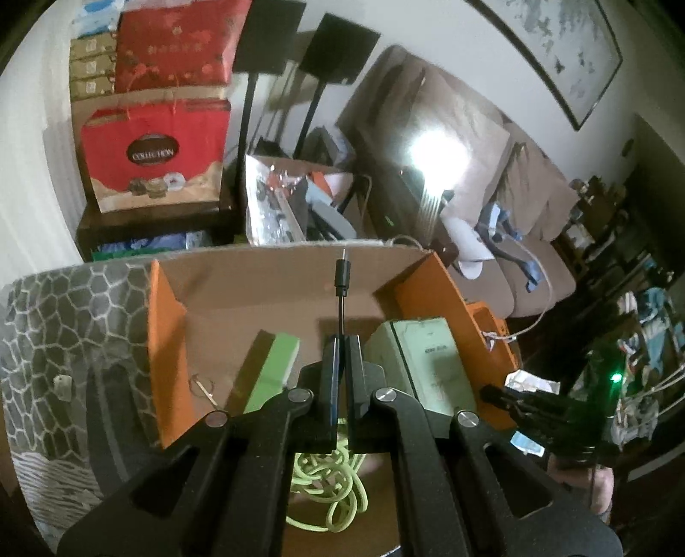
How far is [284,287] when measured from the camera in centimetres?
27.1

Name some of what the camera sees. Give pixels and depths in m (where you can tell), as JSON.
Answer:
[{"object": "orange cardboard box", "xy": [167, 326], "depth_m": 0.173}, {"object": "thin black cable", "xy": [341, 300]}]

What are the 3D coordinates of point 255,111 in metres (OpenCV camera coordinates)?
(-0.319, -0.624, 0.823)

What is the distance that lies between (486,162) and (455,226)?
404mm

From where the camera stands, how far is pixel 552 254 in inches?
59.59

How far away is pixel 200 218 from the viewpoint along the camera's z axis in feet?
1.875

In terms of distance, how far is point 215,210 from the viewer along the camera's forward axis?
0.578m

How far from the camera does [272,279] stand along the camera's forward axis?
0.253m

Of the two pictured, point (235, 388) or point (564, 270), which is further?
point (564, 270)

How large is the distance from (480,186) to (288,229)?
33.75 inches

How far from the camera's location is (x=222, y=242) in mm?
673

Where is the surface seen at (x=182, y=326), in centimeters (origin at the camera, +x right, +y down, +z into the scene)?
(-15.3, 4.8, 22.2)

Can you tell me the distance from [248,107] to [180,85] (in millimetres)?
293

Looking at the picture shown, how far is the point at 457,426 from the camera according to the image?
64 mm

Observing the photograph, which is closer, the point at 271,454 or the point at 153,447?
the point at 271,454

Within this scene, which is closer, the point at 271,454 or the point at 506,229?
the point at 271,454

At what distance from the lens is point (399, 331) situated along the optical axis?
9.39 inches

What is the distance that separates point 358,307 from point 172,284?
218 millimetres
